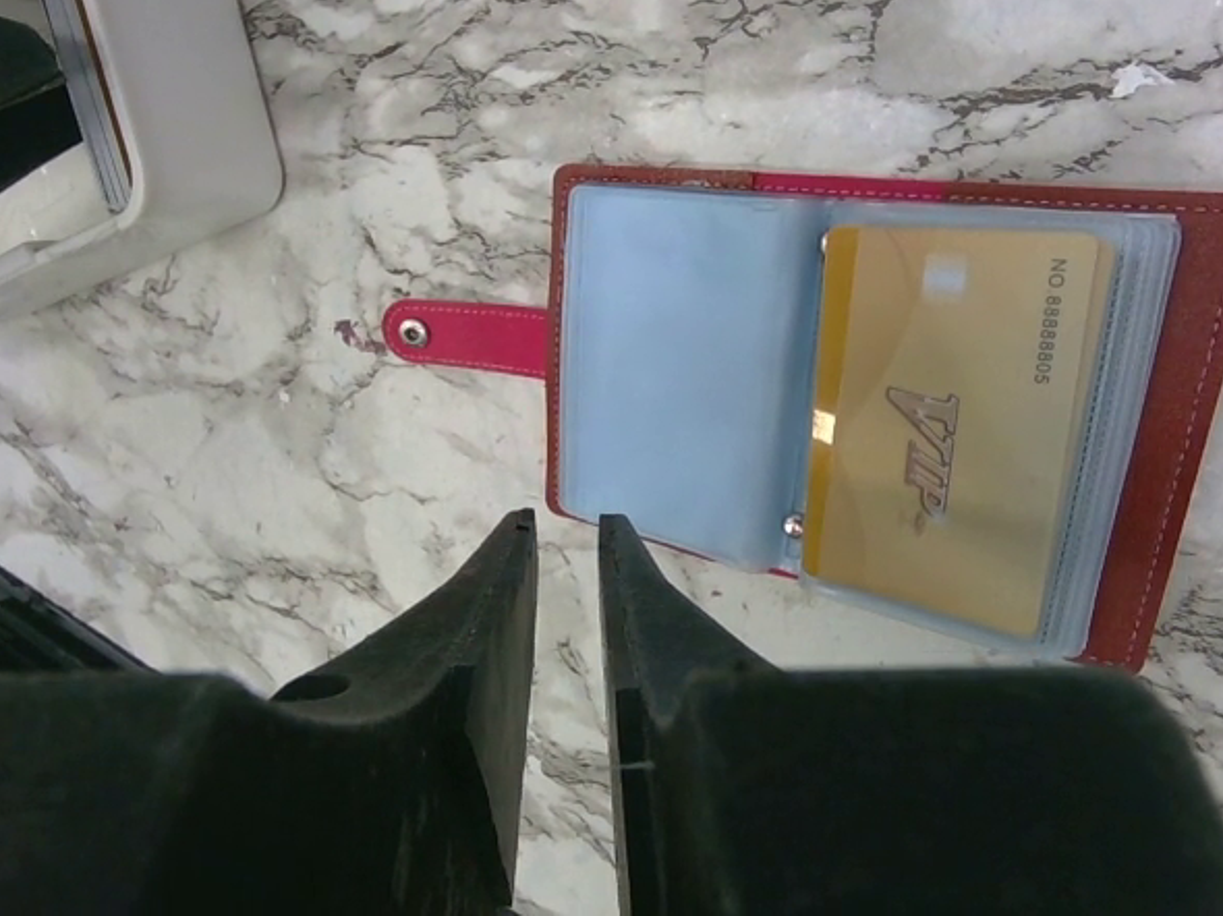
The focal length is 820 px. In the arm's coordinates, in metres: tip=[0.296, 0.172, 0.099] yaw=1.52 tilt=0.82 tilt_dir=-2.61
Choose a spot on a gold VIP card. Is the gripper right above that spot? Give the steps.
Gold VIP card: pixel (958, 334)
Going straight down, the gripper lands at: (724, 445)
Error right in the picture ≈ 0.055 m
Error up in the picture ≈ 0.032 m
Picture right, in the arm's axes = (cos(yaw), sin(yaw)) = (cos(1.52), sin(1.52)) = (0.051, 0.999)
Picture up, in the arm's axes = (-sin(yaw), cos(yaw)) = (-0.999, 0.051)
Move = error right × picture right + error up × picture up = 0.055 × (0.051, 0.999) + 0.032 × (-0.999, 0.051) = (-0.029, 0.057) m
Target = tip + move = (0.296, 0.172) + (-0.029, 0.057) = (0.267, 0.229) m
Length of the move = √((-0.029)² + 0.057²) = 0.064 m
Lined up (within 0.02 m)? 0.064 ≥ 0.02, so no
